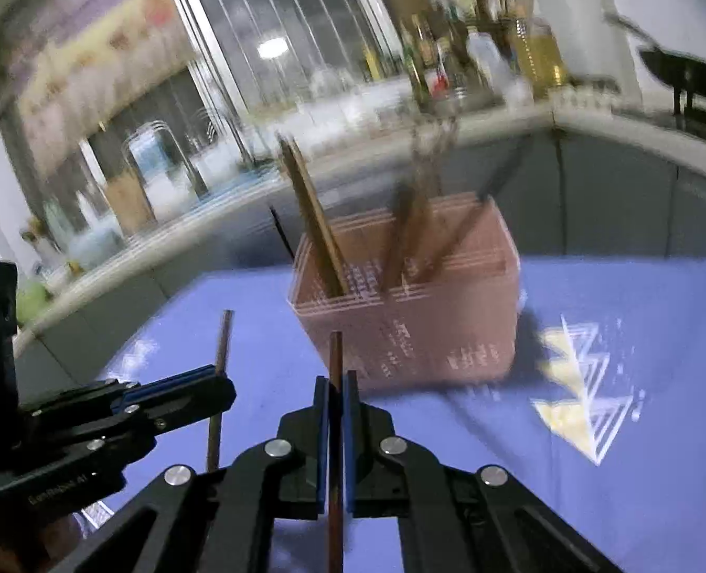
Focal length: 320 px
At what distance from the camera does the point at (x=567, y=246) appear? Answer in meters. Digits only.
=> 0.790
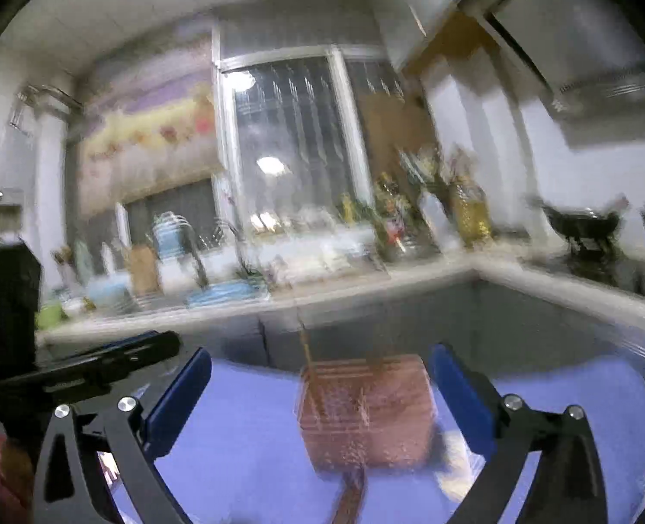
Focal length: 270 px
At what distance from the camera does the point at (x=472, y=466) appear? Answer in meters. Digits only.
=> 0.226
